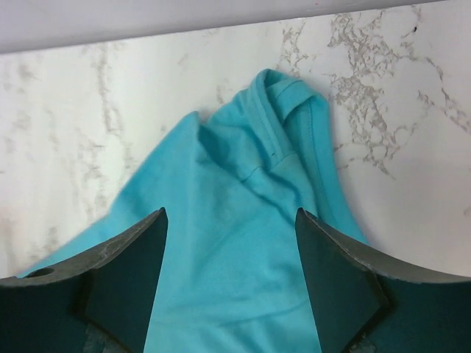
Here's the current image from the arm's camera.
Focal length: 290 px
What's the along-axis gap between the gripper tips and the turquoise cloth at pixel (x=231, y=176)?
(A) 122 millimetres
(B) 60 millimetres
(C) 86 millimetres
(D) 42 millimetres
(B) 60 millimetres

